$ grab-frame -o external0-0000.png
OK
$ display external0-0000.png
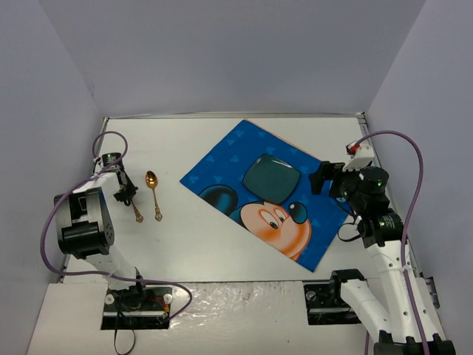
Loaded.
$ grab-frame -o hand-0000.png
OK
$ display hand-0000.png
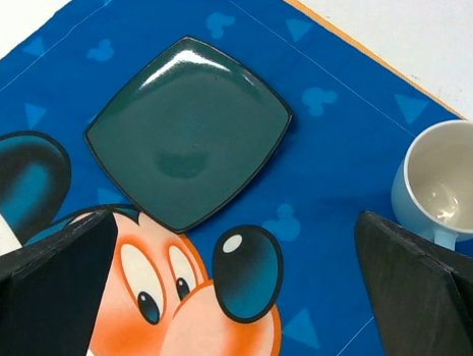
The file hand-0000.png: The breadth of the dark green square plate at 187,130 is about 18.4 cm.
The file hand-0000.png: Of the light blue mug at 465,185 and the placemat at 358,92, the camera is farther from the placemat.
